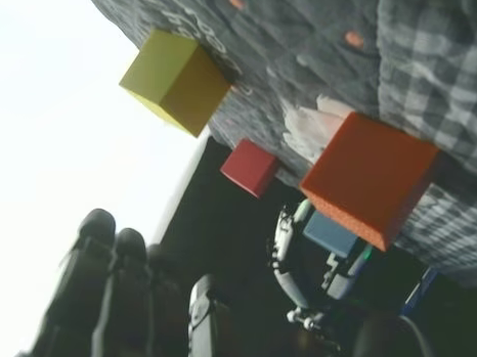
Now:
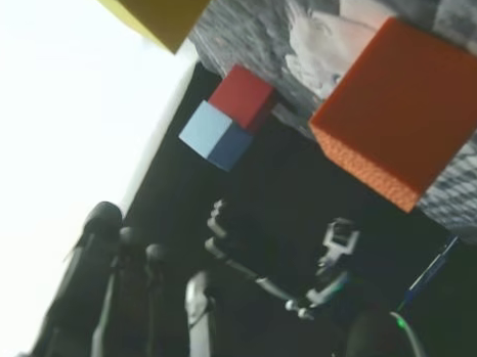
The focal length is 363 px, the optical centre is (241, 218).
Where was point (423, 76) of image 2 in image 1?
[378, 150]
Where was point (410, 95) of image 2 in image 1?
[371, 163]
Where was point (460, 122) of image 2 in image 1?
[407, 180]
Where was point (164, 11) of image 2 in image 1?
[189, 108]
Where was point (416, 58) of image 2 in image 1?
[372, 138]
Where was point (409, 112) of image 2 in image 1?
[372, 175]
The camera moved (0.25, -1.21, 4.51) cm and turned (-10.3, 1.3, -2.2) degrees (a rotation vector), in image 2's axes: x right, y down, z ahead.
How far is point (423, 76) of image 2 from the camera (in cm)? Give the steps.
In image 1: (378, 150)
Lens distortion: too large to triangulate
Depth by eye ≈ 11.6 cm
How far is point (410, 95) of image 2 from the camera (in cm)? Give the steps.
In image 1: (371, 163)
Lens distortion: too large to triangulate
Depth by eye ≈ 11.8 cm
